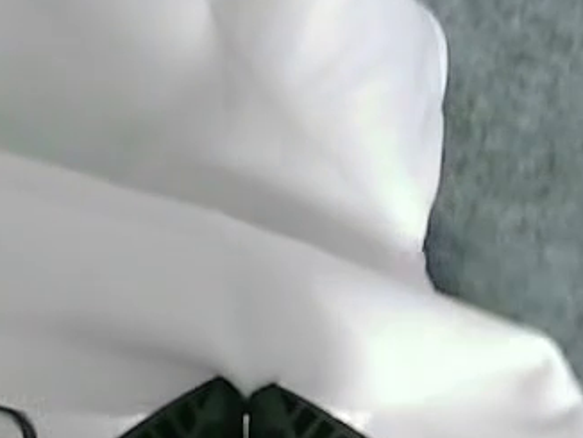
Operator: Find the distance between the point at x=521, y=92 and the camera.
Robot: 19.0 centimetres
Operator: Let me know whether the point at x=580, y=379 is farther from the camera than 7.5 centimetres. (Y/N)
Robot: Y
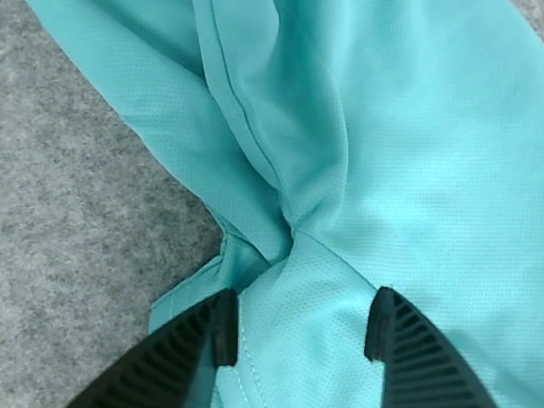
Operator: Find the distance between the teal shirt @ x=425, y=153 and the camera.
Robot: 16.1 centimetres
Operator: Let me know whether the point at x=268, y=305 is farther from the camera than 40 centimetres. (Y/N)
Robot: N
